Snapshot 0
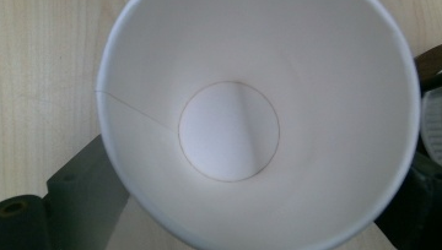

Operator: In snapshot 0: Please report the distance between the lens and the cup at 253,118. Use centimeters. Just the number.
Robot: 13.9
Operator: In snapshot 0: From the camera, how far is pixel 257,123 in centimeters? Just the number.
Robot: 13.8
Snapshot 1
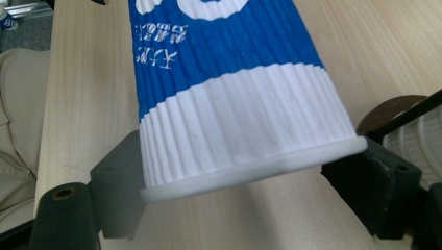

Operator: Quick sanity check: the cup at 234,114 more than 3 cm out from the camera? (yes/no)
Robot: Yes.
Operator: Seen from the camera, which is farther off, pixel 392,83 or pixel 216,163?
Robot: pixel 392,83
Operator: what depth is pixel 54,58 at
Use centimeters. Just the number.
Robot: 20.4
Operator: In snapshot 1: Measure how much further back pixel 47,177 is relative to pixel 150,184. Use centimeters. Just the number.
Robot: 9.9
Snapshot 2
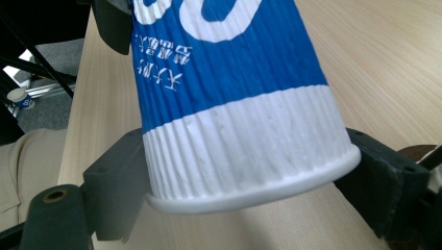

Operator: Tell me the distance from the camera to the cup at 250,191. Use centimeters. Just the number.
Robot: 5.6
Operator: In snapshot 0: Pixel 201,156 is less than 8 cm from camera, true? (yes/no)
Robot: No.
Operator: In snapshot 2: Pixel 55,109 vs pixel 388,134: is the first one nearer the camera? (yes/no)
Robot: No.
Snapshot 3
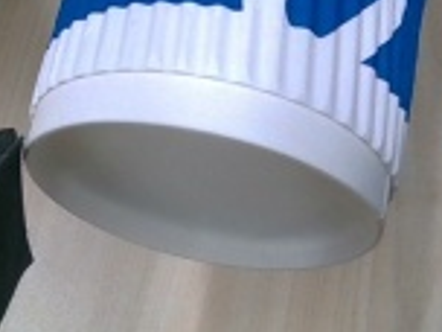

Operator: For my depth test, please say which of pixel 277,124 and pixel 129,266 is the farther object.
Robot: pixel 129,266
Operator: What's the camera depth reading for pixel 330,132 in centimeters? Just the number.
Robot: 7.4
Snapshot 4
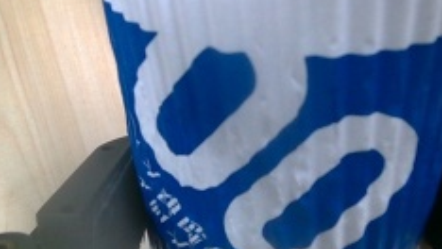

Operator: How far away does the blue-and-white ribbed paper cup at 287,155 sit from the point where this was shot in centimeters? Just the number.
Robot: 5.5
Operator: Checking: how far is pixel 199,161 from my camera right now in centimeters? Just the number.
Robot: 6.0
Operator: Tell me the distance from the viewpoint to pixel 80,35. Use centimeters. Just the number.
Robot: 23.9
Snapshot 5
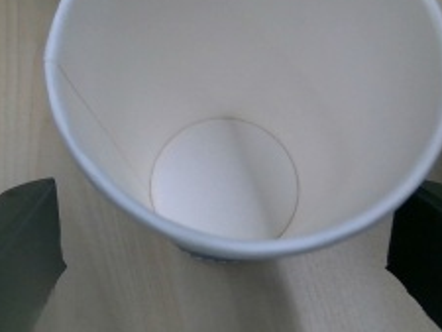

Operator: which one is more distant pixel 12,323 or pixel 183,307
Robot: pixel 183,307
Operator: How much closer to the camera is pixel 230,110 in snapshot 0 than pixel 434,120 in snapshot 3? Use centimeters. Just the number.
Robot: 6.6
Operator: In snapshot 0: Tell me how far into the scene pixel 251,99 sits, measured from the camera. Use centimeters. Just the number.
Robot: 14.1
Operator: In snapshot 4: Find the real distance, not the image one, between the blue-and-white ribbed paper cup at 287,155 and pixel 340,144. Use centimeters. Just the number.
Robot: 0.7
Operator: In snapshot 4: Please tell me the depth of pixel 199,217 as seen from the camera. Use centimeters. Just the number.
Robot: 6.5
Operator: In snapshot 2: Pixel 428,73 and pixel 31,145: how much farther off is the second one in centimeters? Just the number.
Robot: 4.6
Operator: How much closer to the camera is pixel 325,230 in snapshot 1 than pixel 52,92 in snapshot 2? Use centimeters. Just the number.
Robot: 109.0
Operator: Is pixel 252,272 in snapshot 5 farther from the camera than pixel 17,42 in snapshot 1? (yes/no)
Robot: No.
